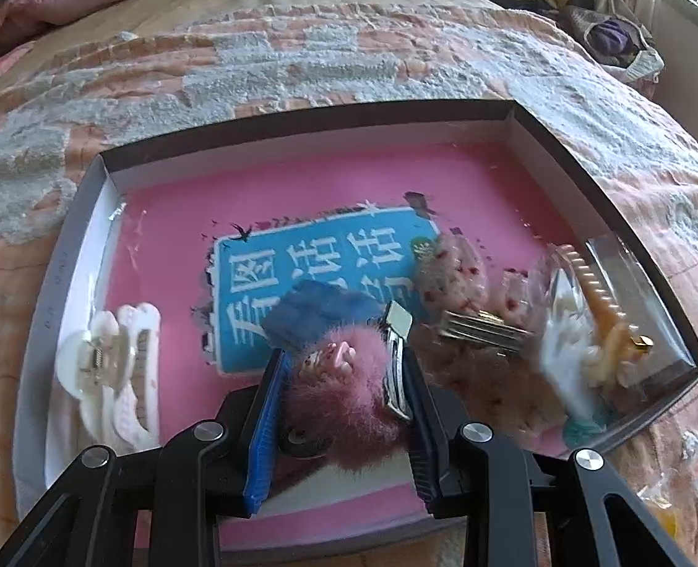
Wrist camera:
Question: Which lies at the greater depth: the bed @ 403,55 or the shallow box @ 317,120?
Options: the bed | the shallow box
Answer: the bed

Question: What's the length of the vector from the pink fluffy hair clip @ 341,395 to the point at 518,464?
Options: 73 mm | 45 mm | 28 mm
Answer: 45 mm

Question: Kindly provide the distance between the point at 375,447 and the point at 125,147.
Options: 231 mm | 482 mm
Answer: 231 mm

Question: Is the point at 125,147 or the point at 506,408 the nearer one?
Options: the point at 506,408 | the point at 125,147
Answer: the point at 506,408

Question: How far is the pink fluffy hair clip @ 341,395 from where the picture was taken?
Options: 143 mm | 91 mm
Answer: 91 mm

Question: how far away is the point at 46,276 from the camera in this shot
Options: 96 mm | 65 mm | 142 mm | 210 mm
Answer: 142 mm

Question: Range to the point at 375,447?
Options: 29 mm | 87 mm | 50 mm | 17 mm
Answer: 87 mm

